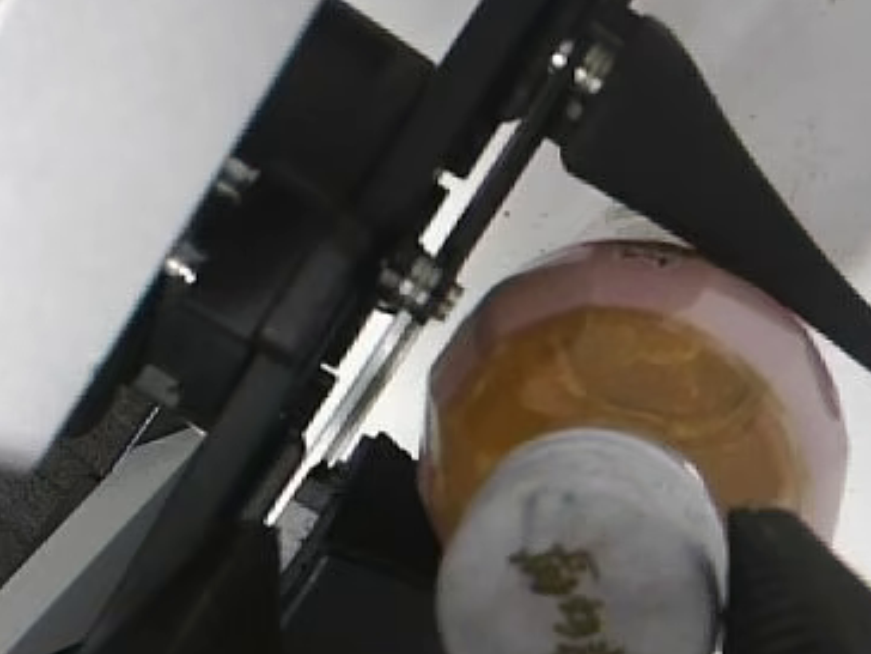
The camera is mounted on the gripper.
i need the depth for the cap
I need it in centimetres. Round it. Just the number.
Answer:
12
